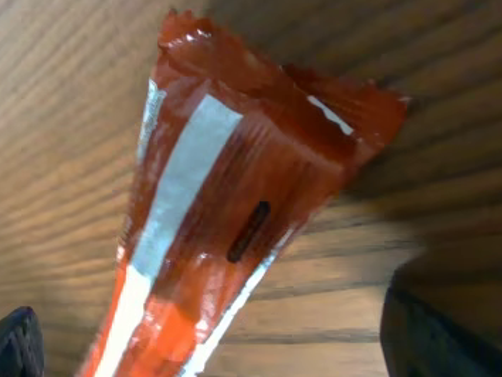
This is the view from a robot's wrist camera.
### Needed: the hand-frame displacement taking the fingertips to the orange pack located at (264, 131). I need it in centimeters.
1.1 to the right / 4.5 up / 0.2 forward

